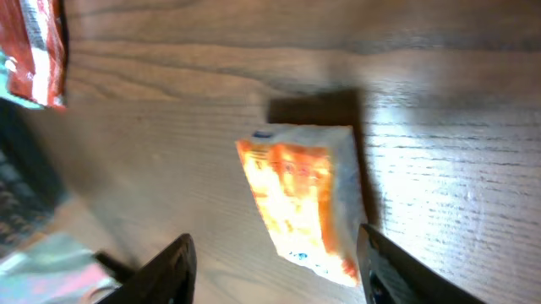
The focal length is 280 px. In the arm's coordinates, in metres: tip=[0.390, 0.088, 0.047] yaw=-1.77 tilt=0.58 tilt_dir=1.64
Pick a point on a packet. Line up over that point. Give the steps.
Packet: pixel (297, 157)
Where the gripper would land: (309, 197)
Offset right in the image: about -0.007 m
Offset up in the image: about 0.017 m
Image right, in the arm's axes = (cos(yaw), sin(yaw)) = (cos(-1.77), sin(-1.77)) = (-0.198, -0.980)
Image up, in the arm's axes = (-sin(yaw), cos(yaw)) = (0.980, -0.198)
Move = offset right * image right + offset up * image up = -0.007 * (-0.198, -0.980) + 0.017 * (0.980, -0.198) = (0.018, 0.003) m
New position = tip + move = (0.390, 0.088) + (0.018, 0.003) = (0.408, 0.091) m
Distance to move = sqrt(0.018^2 + 0.003^2) = 0.018 m
Lined up before moving (within 0.02 m)? 0.018 < 0.02, so yes
